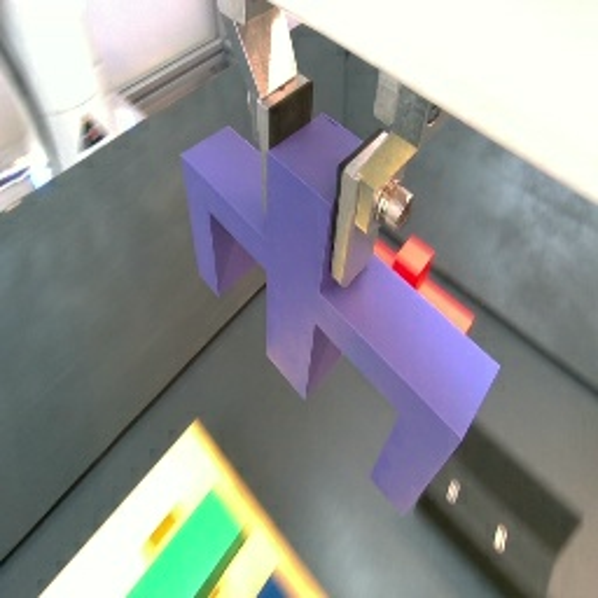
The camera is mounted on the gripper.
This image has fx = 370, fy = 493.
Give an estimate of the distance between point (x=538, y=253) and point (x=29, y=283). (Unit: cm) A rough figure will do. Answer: 58 centimeters
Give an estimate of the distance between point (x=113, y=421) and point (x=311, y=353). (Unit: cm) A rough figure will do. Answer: 31 centimeters
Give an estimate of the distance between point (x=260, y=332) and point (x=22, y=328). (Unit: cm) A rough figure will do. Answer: 26 centimeters
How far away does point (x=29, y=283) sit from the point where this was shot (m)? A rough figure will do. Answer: 0.36 meters
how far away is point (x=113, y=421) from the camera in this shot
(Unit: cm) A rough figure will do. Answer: 40 centimeters
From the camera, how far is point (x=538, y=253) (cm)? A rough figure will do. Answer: 46 centimeters
